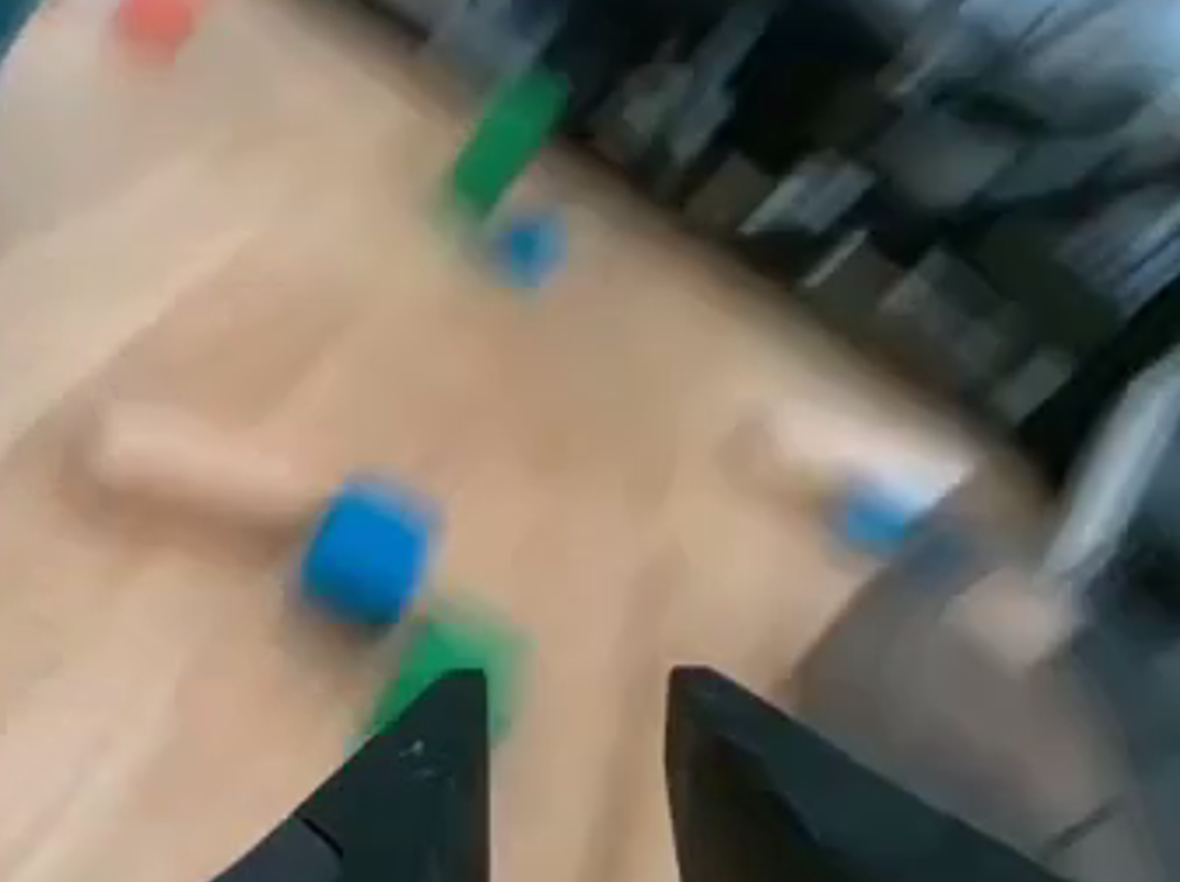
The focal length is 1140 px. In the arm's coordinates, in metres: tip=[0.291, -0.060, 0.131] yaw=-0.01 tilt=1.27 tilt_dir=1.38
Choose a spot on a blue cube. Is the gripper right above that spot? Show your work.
Blue cube: pixel (365, 561)
Spot straight below the gripper: below the picture
Offset right in the picture: about 0.025 m
Offset up in the picture: about 0.155 m
Picture right, in the arm's axes = (cos(yaw), sin(yaw)) = (cos(-0.01), sin(-0.01)) = (1.000, -0.010)
Picture up, in the arm's axes = (-sin(yaw), cos(yaw)) = (0.010, 1.000)
Move = offset right * picture right + offset up * picture up = 0.025 * (1.000, -0.010) + 0.155 * (0.010, 1.000) = (0.027, 0.155) m
Goal = tip + move = (0.291, -0.060) + (0.027, 0.155) = (0.318, 0.095) m
Distance to move = sqrt(0.027^2 + 0.155^2) = 0.157 m
Lined up (within 0.02 m)? 0.157 >= 0.02, so no
